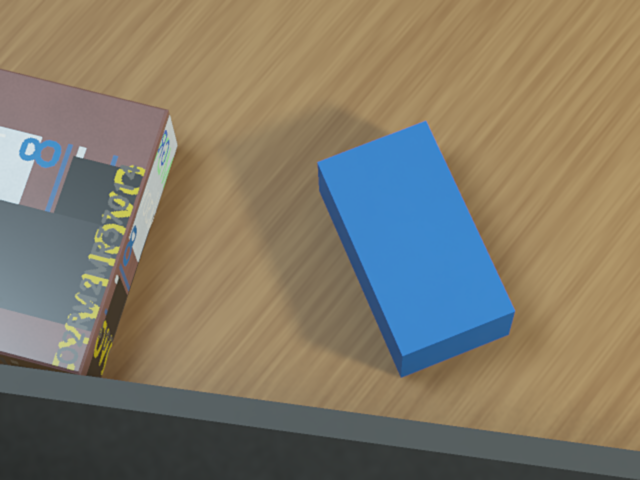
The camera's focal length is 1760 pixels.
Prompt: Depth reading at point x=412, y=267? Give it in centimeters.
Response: 53.1

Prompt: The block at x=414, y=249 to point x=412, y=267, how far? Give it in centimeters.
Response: 0.6

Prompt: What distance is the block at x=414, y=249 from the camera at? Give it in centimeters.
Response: 53.3

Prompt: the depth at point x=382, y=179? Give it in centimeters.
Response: 54.1

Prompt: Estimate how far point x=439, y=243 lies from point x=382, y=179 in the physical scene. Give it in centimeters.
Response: 2.7

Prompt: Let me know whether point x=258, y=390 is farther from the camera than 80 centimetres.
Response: No.

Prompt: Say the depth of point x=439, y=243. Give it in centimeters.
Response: 53.3

